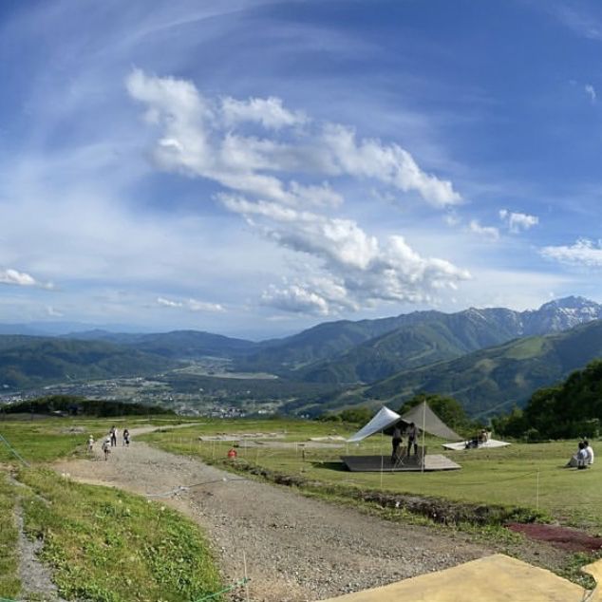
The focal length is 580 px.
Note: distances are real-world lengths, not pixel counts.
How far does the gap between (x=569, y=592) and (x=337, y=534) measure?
11.1 metres

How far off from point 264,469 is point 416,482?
12929 mm

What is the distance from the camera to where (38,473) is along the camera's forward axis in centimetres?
2945

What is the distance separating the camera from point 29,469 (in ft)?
105

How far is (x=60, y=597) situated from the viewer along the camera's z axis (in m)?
13.2

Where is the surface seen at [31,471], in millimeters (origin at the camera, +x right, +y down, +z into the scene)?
(-14046, 8893, 30109)

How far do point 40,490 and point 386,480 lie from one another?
19.6 metres

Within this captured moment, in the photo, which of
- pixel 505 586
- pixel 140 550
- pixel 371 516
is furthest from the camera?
pixel 371 516

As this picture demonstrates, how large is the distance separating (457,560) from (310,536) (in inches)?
265

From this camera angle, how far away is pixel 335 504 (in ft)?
97.7

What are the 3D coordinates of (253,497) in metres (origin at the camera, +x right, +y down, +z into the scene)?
(-2.68, 11.18, 32.91)

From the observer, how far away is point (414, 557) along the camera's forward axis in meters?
20.2

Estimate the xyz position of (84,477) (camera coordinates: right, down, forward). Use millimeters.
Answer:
(-15735, 12830, 42031)

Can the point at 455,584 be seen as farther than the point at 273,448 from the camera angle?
No

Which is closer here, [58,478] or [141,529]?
[141,529]

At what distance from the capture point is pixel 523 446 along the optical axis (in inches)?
2016

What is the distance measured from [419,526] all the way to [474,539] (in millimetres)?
3110

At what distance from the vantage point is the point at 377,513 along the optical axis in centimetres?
2725

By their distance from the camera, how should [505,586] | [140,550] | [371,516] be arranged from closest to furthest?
[505,586], [140,550], [371,516]

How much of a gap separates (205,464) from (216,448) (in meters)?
14.6

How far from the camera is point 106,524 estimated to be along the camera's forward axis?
65.5 feet

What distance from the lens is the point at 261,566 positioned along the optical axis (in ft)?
67.0

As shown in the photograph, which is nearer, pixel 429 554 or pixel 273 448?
pixel 429 554
